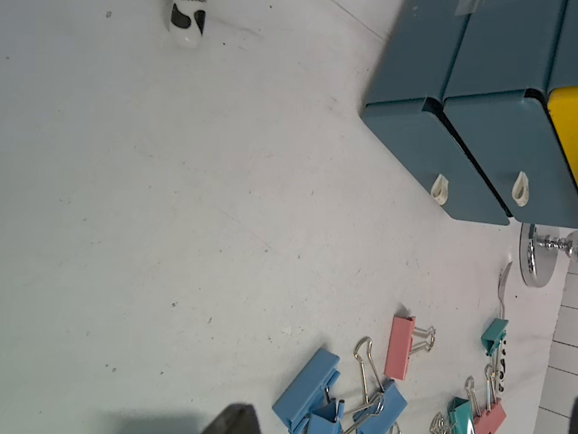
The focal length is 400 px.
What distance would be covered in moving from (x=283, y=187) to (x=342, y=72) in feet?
0.327

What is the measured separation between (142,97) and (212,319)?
123mm

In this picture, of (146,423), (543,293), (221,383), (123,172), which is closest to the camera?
(123,172)

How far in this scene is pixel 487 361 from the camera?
0.537 metres

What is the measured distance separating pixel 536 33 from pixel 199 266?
0.249 metres

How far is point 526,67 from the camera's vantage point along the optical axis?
0.720ft

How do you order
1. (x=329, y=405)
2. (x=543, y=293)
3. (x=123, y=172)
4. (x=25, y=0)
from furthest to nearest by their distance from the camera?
(x=543, y=293)
(x=329, y=405)
(x=123, y=172)
(x=25, y=0)

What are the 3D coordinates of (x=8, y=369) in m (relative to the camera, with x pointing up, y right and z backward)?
(-0.058, -0.110, -0.213)

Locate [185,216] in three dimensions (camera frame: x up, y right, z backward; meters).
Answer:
(0.001, -0.053, -0.250)

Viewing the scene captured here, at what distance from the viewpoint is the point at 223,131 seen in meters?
0.257

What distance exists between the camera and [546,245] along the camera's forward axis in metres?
0.603

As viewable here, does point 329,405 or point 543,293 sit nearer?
point 329,405

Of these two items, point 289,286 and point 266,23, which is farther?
point 289,286

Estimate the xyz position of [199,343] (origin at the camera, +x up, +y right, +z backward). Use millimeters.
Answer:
(-68, -47, -264)

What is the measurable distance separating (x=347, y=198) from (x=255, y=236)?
0.087 meters

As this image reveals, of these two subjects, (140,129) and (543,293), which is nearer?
(140,129)

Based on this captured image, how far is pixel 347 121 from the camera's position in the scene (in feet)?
1.052

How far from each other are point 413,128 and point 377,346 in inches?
7.46

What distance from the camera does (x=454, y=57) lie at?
270 mm

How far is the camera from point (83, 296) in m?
0.226

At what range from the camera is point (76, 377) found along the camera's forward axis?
0.749ft

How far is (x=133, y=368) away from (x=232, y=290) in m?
0.061

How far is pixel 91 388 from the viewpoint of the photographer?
0.762 ft
